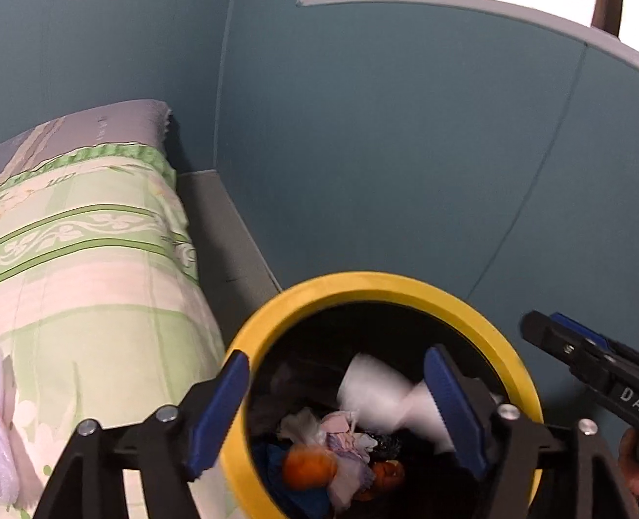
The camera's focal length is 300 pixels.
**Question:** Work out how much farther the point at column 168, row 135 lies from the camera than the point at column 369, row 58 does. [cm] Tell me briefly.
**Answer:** 87.5 centimeters behind.

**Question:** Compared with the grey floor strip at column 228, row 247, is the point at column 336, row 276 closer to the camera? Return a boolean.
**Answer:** True

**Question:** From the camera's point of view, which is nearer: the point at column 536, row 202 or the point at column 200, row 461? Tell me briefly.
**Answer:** Closer: the point at column 200, row 461

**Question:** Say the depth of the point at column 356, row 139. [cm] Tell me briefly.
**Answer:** About 50.7 centimeters from the camera.

